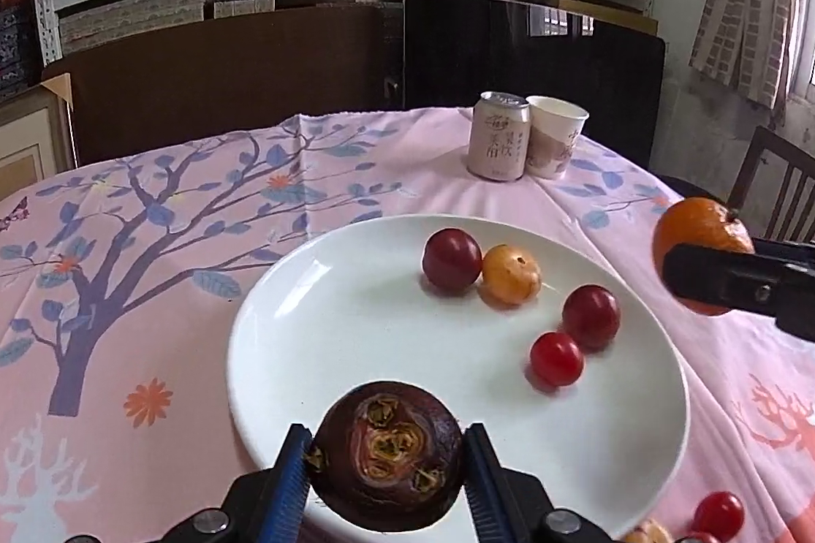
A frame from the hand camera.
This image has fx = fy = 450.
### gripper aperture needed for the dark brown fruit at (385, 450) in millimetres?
39

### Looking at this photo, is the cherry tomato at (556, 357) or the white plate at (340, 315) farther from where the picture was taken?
white plate

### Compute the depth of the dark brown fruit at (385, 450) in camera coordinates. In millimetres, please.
109

